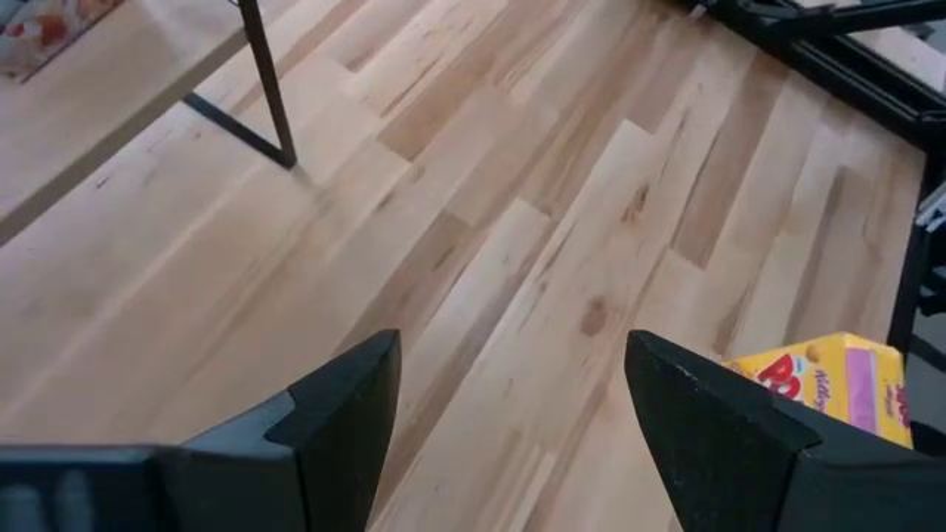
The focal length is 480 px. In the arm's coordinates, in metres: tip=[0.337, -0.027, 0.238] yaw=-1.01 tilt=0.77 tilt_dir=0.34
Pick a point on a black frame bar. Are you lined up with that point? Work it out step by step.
Black frame bar: pixel (281, 154)
Where the gripper would land, going straight down: (418, 434)
Gap right in the image: about -0.120 m
Gap up in the image: about 0.210 m
Image right, in the arm's axes = (cos(yaw), sin(yaw)) = (cos(-1.01), sin(-1.01)) = (0.532, -0.847)
Image up, in the arm's axes = (-sin(yaw), cos(yaw)) = (0.847, 0.532)
Move = gap right * image right + gap up * image up = -0.120 * (0.532, -0.847) + 0.210 * (0.847, 0.532) = (0.114, 0.213) m
Goal = tip + move = (0.337, -0.027) + (0.114, 0.213) = (0.451, 0.186) m
Distance to move = sqrt(0.114^2 + 0.213^2) = 0.242 m
Lined up (within 0.02 m)? 0.242 >= 0.02, so no
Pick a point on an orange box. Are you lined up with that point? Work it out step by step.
Orange box: pixel (835, 371)
Where the gripper would land, going straight down: (418, 434)
Gap right in the image: about 0.237 m
Gap up in the image: about 0.029 m
Image right, in the arm's axes = (cos(yaw), sin(yaw)) = (cos(-1.01), sin(-1.01)) = (0.532, -0.847)
Image up, in the arm's axes = (-sin(yaw), cos(yaw)) = (0.847, 0.532)
Move = gap right * image right + gap up * image up = 0.237 * (0.532, -0.847) + 0.029 * (0.847, 0.532) = (0.151, -0.185) m
Goal = tip + move = (0.337, -0.027) + (0.151, -0.185) = (0.488, -0.212) m
Distance to move = sqrt(0.151^2 + (-0.185)^2) = 0.239 m
Lined up (within 0.02 m)? 0.239 >= 0.02, so no
